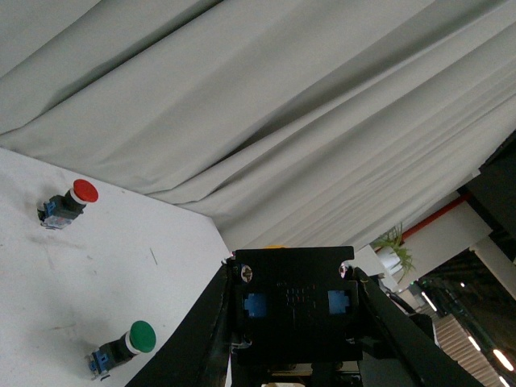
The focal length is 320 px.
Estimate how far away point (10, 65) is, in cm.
33.8
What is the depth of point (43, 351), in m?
0.342
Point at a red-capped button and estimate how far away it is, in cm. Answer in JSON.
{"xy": [86, 193], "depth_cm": 44.0}
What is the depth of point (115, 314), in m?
0.458
